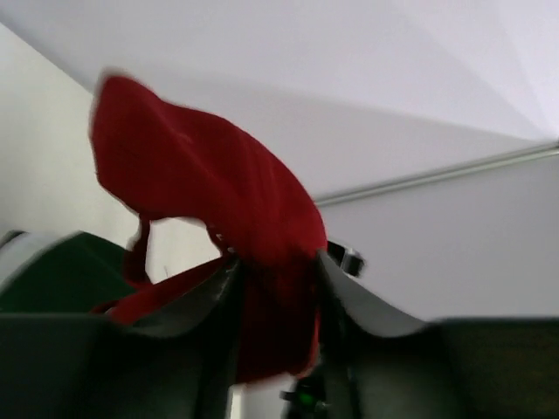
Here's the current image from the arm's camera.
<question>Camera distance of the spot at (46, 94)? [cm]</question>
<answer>56.8 cm</answer>
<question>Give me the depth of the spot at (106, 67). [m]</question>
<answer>0.630 m</answer>
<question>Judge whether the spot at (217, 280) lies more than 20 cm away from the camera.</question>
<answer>no</answer>
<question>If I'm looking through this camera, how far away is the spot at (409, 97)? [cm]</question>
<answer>71.0 cm</answer>
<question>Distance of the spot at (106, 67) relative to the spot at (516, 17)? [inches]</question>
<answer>28.1 in</answer>
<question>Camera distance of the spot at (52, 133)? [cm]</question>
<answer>56.4 cm</answer>
